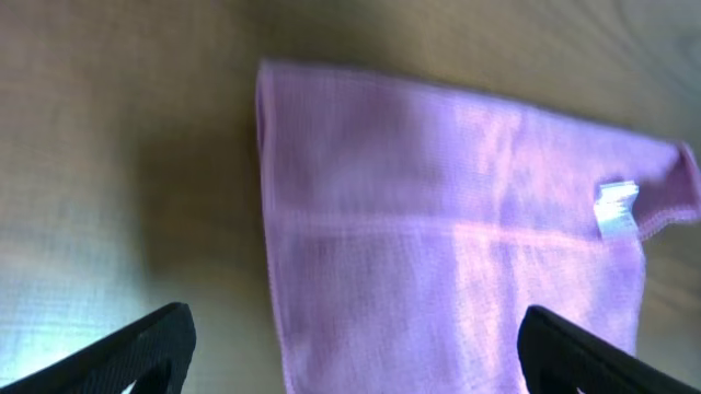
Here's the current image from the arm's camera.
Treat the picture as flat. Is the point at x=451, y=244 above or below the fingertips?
Above

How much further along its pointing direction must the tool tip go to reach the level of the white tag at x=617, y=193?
0.182 meters

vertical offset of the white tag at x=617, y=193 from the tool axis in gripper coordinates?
0.047 meters down

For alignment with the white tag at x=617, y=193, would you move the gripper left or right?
Right

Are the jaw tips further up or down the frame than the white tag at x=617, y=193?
Down

